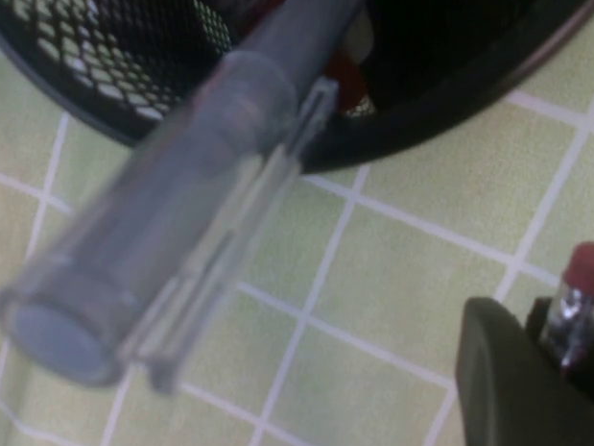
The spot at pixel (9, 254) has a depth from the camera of 206 mm.
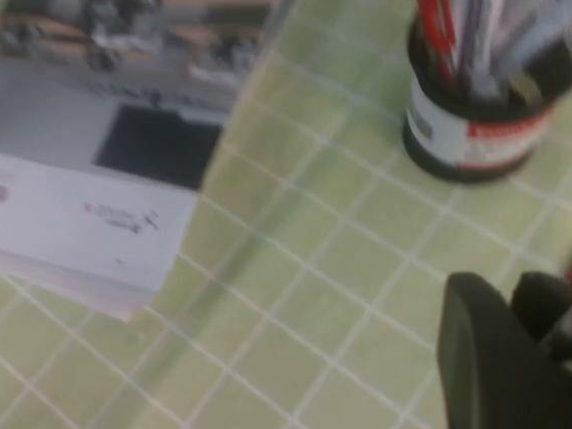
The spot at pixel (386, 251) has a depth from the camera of 380 mm.
